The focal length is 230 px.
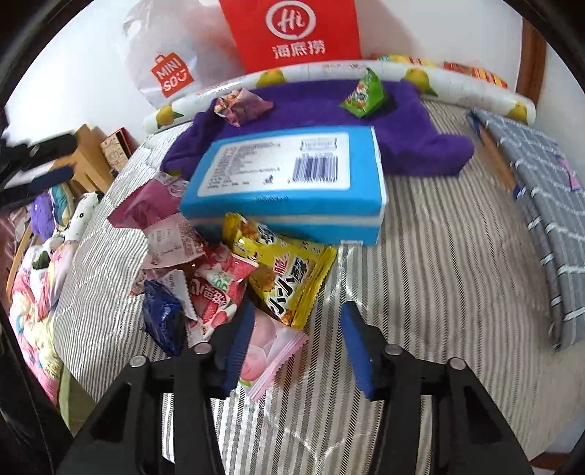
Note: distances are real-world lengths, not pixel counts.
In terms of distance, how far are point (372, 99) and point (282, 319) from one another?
0.290 metres

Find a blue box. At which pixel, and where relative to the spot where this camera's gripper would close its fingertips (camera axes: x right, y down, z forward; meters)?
[288, 171], offset (-0.007, -0.089, 0.020)

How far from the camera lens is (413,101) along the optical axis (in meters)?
0.231

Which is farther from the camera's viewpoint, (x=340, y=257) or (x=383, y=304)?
(x=340, y=257)

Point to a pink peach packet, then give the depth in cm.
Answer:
[270, 346], 12.9 cm

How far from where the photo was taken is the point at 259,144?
17.3 cm

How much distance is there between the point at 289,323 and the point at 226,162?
134mm

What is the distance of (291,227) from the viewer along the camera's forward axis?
164 mm

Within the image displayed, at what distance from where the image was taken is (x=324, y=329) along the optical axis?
15.0 cm

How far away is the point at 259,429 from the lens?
120 millimetres

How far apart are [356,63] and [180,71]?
337 mm

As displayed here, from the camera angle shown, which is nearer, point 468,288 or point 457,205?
point 468,288

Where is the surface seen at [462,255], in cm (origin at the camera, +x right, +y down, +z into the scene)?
(14.0, 0.7, 15.4)

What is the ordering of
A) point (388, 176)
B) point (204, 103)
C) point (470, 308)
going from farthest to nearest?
1. point (204, 103)
2. point (388, 176)
3. point (470, 308)

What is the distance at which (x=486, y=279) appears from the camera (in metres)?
0.137

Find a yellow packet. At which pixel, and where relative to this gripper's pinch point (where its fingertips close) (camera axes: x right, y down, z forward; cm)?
(288, 277), offset (-0.7, -1.8, 1.5)

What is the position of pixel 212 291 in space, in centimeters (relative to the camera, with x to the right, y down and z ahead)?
(-5.8, 3.0, 14.5)

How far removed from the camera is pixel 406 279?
155 mm

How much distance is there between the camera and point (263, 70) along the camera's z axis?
33.4 centimetres

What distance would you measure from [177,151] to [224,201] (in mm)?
178

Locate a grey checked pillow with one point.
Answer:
(540, 204)
